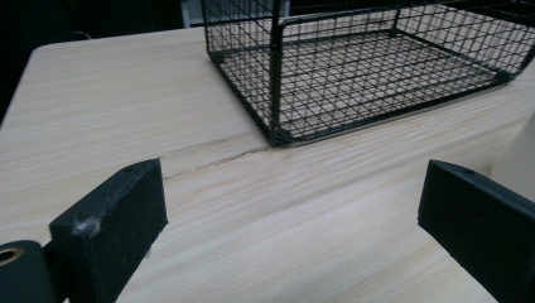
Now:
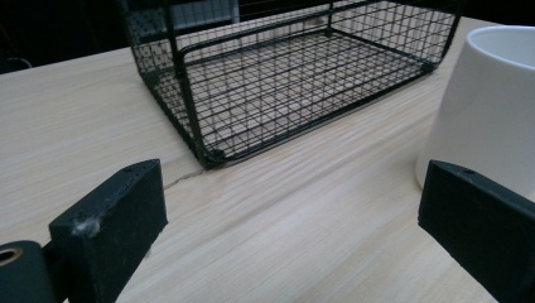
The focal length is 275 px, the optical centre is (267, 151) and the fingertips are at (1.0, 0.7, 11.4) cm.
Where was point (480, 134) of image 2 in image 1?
out of view
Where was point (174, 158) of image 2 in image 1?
[240, 132]
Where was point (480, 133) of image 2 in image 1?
out of view
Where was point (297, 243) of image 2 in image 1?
[363, 227]
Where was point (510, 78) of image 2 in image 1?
out of view
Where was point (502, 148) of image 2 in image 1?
out of view
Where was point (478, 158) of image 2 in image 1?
out of view
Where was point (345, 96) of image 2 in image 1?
[412, 96]
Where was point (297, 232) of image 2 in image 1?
[363, 218]
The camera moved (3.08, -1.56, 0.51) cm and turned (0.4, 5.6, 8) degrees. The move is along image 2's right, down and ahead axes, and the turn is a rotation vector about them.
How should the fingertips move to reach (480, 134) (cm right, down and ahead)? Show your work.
Same point in image 1: out of view, so can't triangulate
Depth by eye ~ 14.6 cm
Right of the camera = (x - centre x) * depth / focal length = (480 - 267) * 14.6 / 275 = 11.3 cm
Down from the camera = (y - centre y) * depth / focal length = (134 - 151) * 14.6 / 275 = -0.9 cm
Offset = (right, down, depth) - fingertips = (11.3, -0.9, 14.6) - (1.0, 0.7, 11.4) = (10.3, -1.6, 3.2) cm
Between the fingers? no
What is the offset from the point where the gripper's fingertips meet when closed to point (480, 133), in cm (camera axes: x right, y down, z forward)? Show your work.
Same point in image 1: out of view, so can't triangulate
Depth by eye ~ 14.5 cm
Right of the camera = (x - centre x) * depth / focal length = (480 - 267) * 14.5 / 275 = 11.2 cm
Down from the camera = (y - centre y) * depth / focal length = (133 - 151) * 14.5 / 275 = -0.9 cm
Offset = (right, down, depth) - fingertips = (11.2, -0.9, 14.5) - (1.0, 0.7, 11.4) = (10.2, -1.6, 3.1) cm
Between the fingers? no
